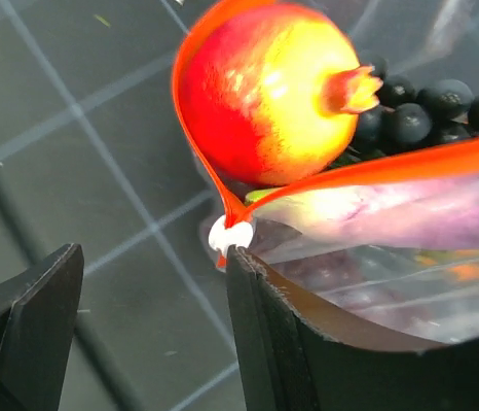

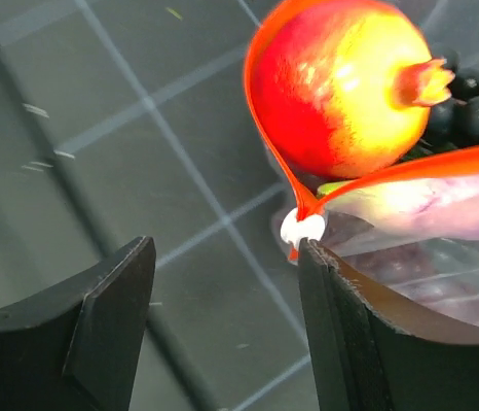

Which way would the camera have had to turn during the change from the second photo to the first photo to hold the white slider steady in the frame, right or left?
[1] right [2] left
2
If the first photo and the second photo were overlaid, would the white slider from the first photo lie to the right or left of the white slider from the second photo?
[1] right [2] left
2
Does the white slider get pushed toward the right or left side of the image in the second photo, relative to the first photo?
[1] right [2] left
1
